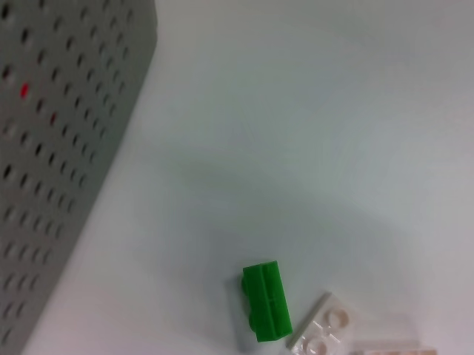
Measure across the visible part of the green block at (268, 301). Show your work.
Real span ≈ 1.6 cm
Edge pixels: (250, 306), (284, 298)
Span in the image = √((284 - 250)² + (306 - 298)²) = 35 px
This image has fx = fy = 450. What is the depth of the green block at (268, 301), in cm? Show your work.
Depth = focal length × real span / span in the image = 450 × 1.6 / 35 = 20.6 cm
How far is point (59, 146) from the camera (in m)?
0.144
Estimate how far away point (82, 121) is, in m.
0.155
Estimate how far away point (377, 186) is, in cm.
21.8
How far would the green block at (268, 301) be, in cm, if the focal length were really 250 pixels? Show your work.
Depth = focal length × real span / span in the image = 250 × 1.6 / 35 = 11.4 cm
